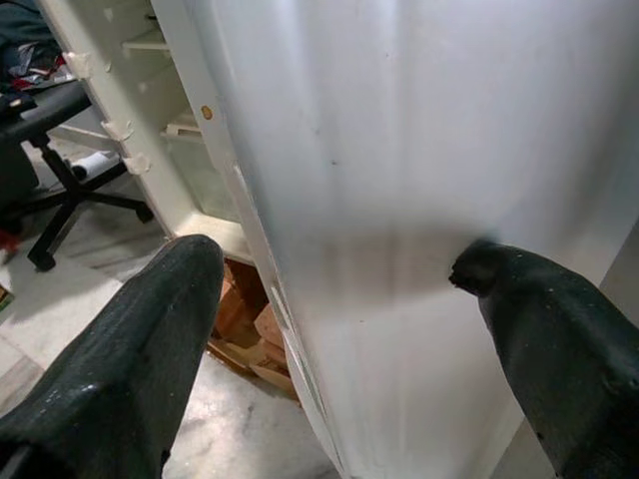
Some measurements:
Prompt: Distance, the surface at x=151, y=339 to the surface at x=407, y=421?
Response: It's about 15.0 cm.

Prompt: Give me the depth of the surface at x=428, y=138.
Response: Its depth is about 7.9 cm.

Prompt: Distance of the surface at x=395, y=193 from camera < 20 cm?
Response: yes

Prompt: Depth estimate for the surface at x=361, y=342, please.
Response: Roughly 12.5 cm.

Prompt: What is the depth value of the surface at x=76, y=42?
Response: 62.5 cm from the camera.

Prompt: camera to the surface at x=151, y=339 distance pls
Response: Somewhere near 6.3 cm.

